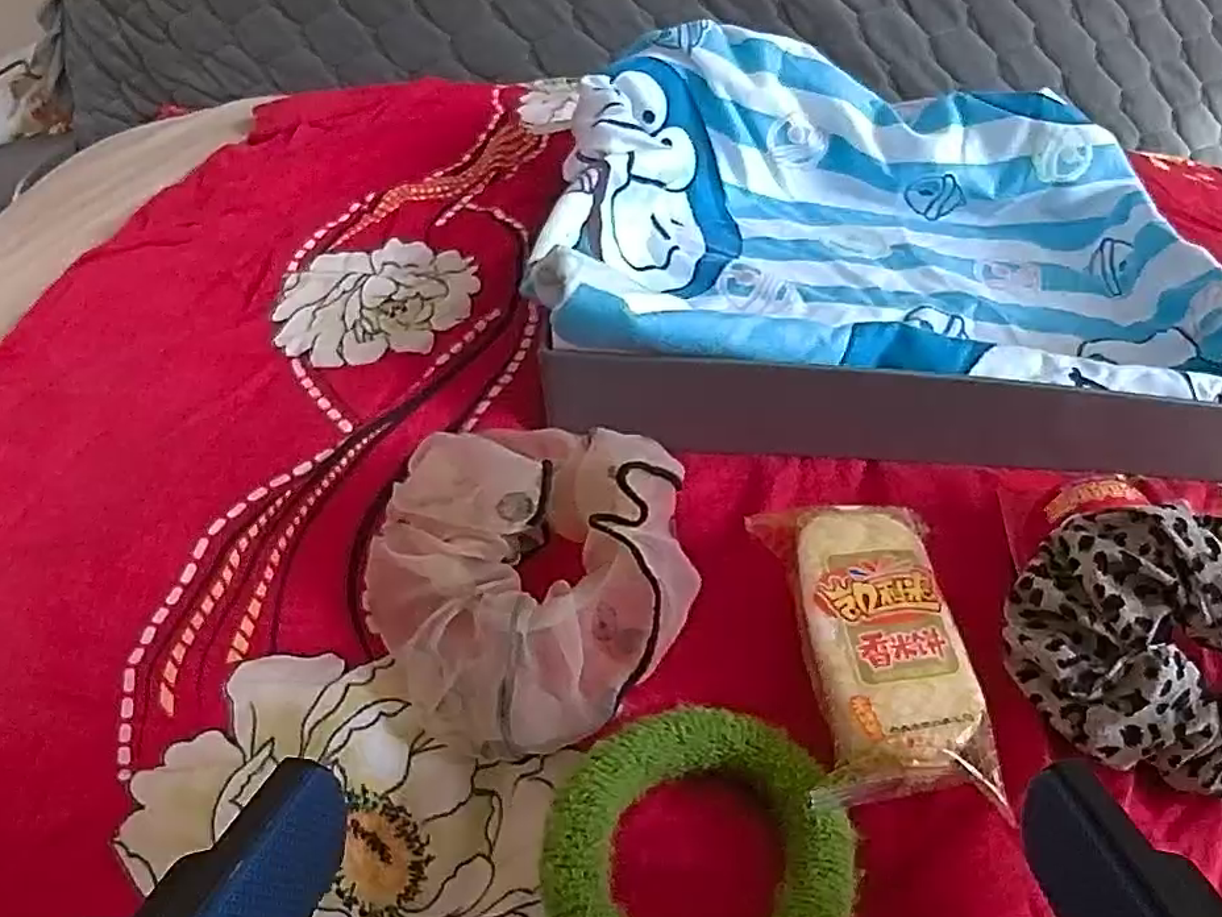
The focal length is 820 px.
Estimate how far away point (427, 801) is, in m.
0.186
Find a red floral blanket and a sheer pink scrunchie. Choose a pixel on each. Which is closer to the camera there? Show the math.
Red floral blanket: at (46, 445), depth ≈ 23.0 cm
Sheer pink scrunchie: at (527, 604), depth ≈ 19.6 cm
Comparison: 19.6 < 23.0
Closer to the camera: sheer pink scrunchie
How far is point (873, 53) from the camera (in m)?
0.583
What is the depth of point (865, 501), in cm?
26.5
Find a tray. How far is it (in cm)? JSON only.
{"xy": [902, 413], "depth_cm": 26.5}
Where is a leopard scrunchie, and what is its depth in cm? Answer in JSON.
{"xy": [1179, 650], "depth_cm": 18.2}
